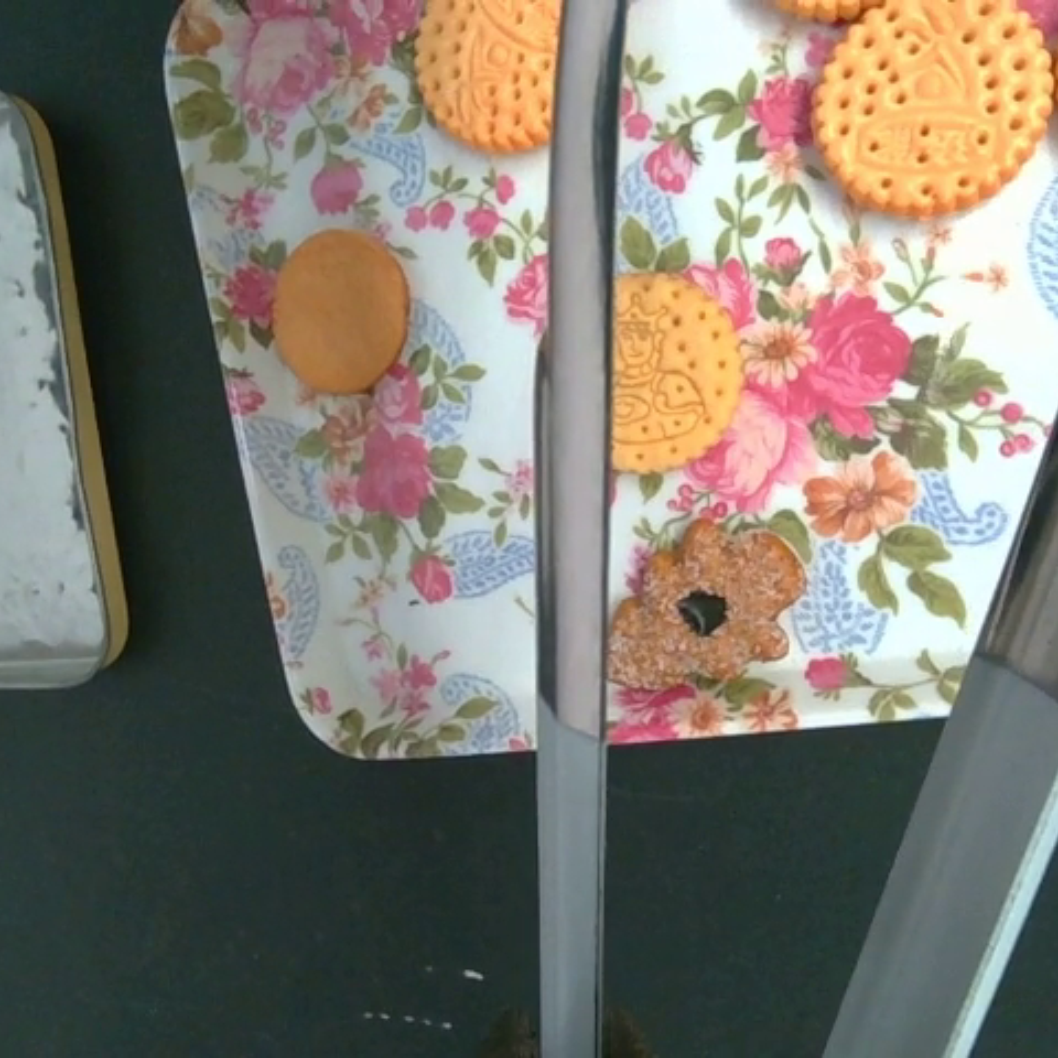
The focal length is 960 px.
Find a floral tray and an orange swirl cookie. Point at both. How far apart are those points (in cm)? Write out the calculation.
Floral tray: pixel (880, 472), depth ≈ 22.4 cm
Orange swirl cookie: pixel (933, 98), depth ≈ 20.1 cm
Gap across the image ≈ 7.8 cm
Depth gap = 22.4 − 20.1 = 2.3 cm
Straight-line distance = √(gap across the image² + depth gap²) = √(7.8² + 2.3²) = 8.1 cm
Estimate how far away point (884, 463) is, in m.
0.22
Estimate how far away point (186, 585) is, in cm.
29.5
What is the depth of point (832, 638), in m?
0.23
